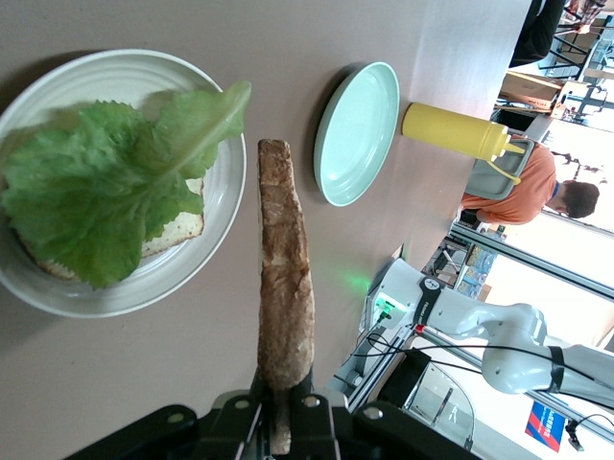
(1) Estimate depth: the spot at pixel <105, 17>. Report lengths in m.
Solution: 0.23
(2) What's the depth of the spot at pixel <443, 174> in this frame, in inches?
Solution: 44
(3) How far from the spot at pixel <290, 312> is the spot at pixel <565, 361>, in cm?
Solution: 88
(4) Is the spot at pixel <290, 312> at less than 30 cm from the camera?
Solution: Yes.
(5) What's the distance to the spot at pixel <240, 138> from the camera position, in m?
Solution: 0.33
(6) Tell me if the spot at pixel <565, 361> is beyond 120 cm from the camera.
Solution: No.
